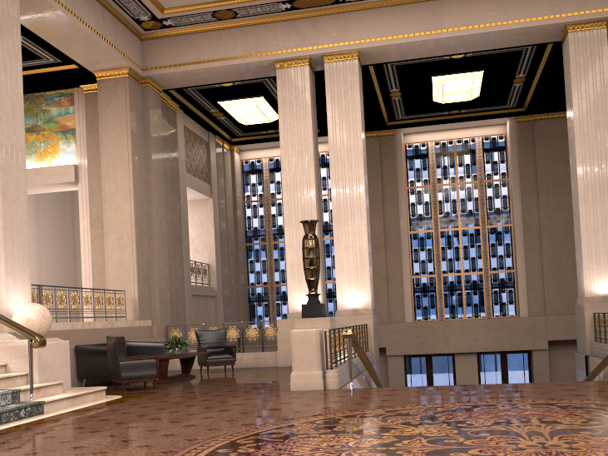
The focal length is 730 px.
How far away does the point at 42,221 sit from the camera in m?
22.3

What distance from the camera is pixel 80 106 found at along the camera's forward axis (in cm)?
1651

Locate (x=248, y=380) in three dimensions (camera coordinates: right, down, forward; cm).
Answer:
(-90, 245, 1160)

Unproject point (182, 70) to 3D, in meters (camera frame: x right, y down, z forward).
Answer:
(-2.59, -3.33, 15.92)

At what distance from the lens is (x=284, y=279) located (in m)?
22.7

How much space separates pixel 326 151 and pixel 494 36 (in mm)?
8510

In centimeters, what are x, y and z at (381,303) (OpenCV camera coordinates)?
(226, 221, 2139)

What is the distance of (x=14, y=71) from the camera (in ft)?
37.0

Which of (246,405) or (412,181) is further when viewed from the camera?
(412,181)

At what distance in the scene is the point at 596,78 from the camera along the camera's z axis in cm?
1448

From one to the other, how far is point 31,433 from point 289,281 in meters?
8.83

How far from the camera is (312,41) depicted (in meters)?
15.4

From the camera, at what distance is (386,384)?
843 inches

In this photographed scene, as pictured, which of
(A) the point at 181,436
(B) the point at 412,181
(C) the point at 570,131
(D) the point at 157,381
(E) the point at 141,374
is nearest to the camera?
(A) the point at 181,436

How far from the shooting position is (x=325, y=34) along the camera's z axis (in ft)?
50.6

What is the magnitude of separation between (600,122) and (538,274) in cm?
721

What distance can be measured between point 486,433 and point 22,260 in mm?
7861

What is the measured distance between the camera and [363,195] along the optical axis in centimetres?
1506

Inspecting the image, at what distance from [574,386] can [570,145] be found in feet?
24.9

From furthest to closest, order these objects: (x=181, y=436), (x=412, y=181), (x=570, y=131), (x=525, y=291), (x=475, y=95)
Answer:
1. (x=412, y=181)
2. (x=525, y=291)
3. (x=475, y=95)
4. (x=570, y=131)
5. (x=181, y=436)

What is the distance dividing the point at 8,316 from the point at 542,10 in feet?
36.8

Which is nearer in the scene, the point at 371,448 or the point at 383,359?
the point at 371,448

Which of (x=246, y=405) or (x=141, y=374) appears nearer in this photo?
(x=246, y=405)
